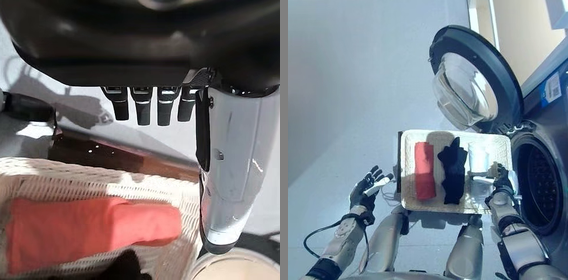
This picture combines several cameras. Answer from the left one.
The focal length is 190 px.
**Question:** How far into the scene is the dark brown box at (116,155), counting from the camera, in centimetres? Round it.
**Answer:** 30 centimetres

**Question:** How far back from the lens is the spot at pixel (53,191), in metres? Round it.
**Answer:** 0.25 metres

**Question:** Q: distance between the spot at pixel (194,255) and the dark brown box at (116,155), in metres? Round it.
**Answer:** 0.22 metres

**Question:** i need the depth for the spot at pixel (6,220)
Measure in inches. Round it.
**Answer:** 9 inches

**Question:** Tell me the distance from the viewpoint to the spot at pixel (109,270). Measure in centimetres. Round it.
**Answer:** 33 centimetres

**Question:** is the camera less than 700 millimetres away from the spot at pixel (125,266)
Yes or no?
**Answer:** yes

